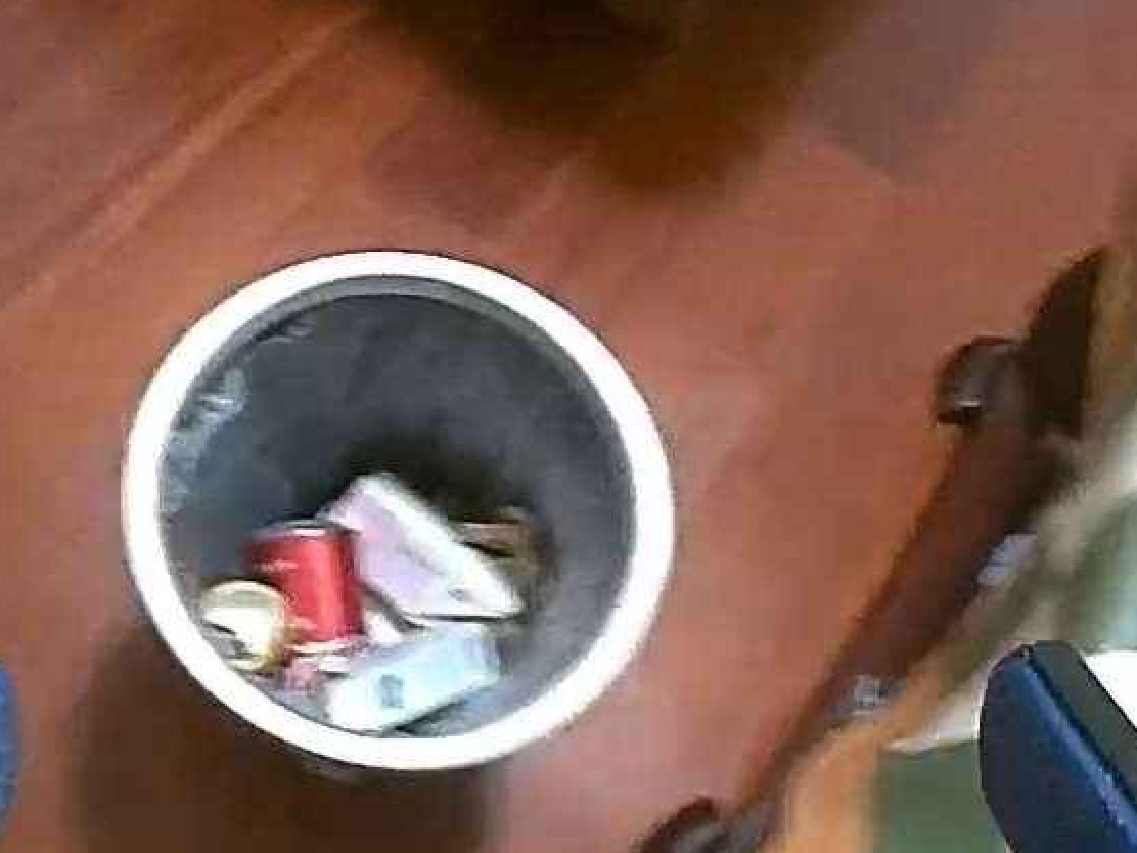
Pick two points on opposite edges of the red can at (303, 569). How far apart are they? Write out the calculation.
Physical size: about 7.0 cm
Edges: (297, 519), (312, 643)
Apparent size = sqrt((312 - 297)^2 + (643 - 519)^2) = 125 px
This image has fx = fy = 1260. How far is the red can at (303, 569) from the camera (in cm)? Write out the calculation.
Distance = focal length * physical size / apparent size = 1260 * 7.0 / 125 = 70.6 cm
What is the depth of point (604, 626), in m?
0.576
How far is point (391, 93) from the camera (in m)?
1.036
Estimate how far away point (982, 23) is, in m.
1.236
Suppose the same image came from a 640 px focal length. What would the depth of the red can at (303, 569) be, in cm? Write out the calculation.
Distance = focal length * physical size / apparent size = 640 * 7.0 / 125 = 35.8 cm
